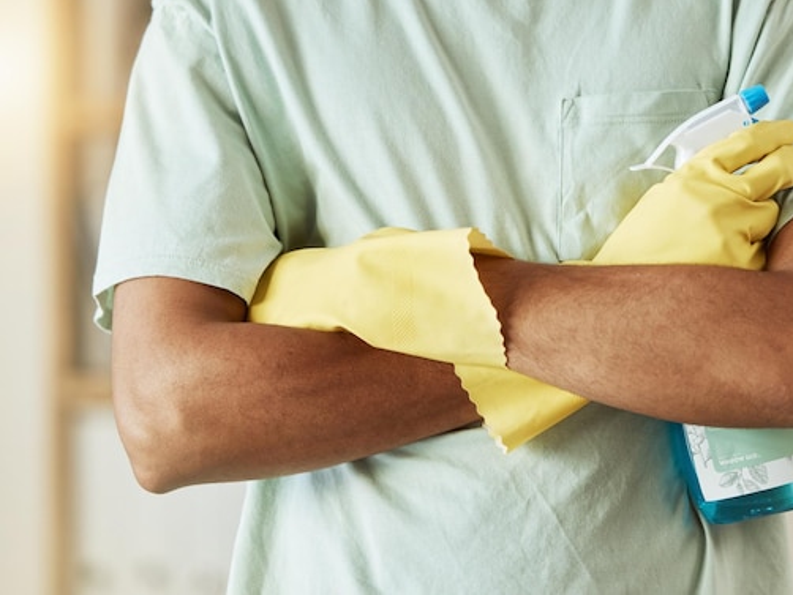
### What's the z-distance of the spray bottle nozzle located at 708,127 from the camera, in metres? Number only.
1.401

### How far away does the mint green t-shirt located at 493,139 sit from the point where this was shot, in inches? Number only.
57.3

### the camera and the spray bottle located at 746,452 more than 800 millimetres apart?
Yes

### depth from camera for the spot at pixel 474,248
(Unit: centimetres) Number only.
136.3

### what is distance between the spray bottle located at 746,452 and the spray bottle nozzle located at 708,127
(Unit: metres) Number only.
0.213

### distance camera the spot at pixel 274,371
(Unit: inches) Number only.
53.6

